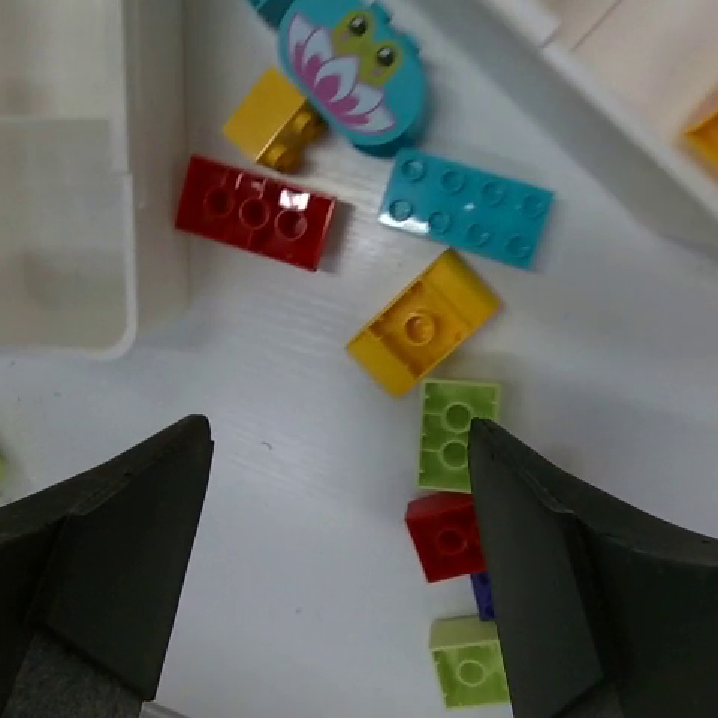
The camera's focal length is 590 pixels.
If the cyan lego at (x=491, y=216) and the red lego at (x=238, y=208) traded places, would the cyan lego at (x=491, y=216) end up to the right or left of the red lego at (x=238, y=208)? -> left
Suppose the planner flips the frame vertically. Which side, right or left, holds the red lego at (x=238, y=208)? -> left
